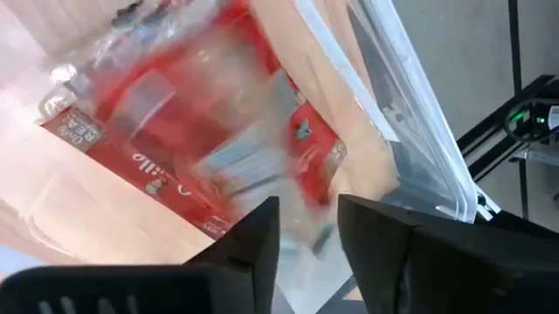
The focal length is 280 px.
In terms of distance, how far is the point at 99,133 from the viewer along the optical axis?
19.8 centimetres

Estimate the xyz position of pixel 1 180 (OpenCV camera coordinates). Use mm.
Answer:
(-210, 15, 210)

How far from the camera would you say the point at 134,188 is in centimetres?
24.7

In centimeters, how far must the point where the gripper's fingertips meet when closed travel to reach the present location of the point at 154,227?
20.4

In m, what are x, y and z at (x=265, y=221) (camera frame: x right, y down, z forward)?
(-0.005, 0.018, 0.082)

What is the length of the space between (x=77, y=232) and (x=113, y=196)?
0.136 ft

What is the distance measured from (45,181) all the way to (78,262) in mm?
75

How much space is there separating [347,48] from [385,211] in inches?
9.06

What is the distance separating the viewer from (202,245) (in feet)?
0.930

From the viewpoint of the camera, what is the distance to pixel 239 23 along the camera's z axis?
0.231 m

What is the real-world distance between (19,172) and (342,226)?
0.249 metres

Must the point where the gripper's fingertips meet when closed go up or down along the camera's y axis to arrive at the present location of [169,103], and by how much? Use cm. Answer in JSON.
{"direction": "up", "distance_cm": 6.0}

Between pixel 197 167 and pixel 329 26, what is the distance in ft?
0.575

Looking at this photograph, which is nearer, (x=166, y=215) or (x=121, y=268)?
(x=121, y=268)

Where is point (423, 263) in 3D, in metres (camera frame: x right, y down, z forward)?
(0.029, 0.022, 0.058)

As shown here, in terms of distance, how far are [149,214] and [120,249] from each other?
0.041m

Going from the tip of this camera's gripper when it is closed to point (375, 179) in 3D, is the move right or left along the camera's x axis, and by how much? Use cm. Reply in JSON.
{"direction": "right", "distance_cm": 9.7}

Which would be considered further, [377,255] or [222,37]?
[222,37]

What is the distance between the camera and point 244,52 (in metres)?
0.236

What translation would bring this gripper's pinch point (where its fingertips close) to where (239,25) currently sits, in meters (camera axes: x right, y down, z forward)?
(-0.045, -0.129, 0.122)

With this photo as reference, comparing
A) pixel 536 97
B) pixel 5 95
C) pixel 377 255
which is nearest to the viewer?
pixel 377 255

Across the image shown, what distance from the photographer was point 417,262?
0.060 meters

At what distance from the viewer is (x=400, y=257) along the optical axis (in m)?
0.061

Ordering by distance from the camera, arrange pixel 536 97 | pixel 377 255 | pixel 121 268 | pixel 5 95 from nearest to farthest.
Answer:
pixel 121 268 < pixel 377 255 < pixel 5 95 < pixel 536 97

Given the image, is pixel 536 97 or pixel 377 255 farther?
pixel 536 97

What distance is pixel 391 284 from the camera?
6.5cm

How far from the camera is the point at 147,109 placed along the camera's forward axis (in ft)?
0.658
